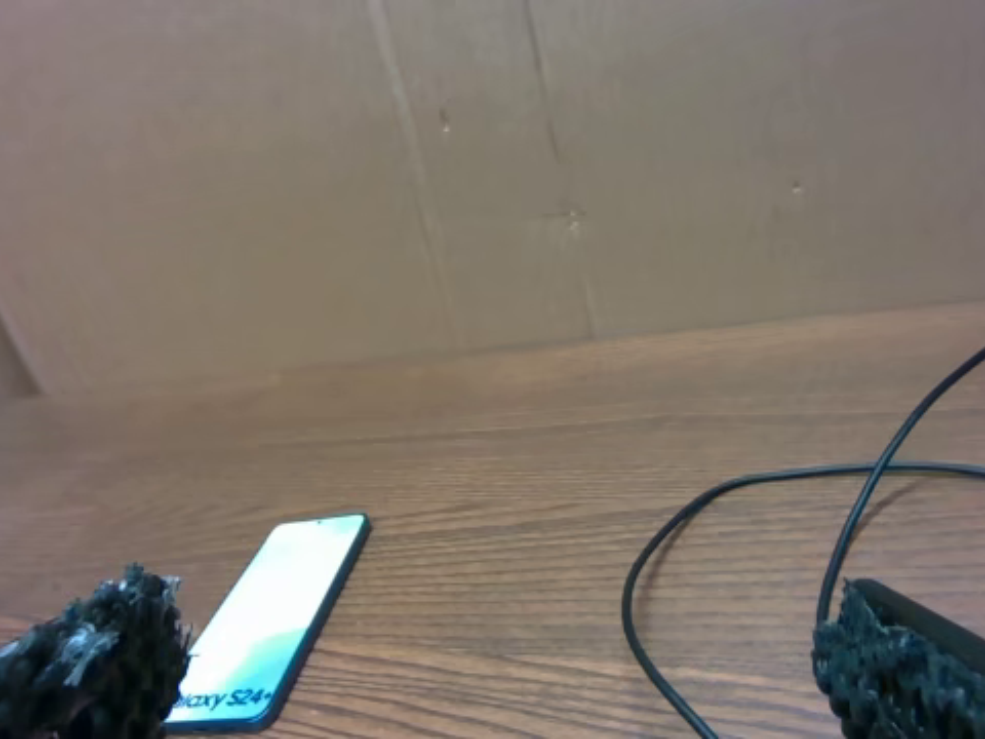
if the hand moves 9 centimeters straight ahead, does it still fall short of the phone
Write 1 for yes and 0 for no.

1

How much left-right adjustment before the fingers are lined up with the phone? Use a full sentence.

The left-right offset of the phone with respect to the end effector is 14.7 centimeters left.

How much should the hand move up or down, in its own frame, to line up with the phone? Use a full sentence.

Aligning the fingers with the phone, as seen in the wrist camera, takes a vertical move of 22.5 centimeters down.

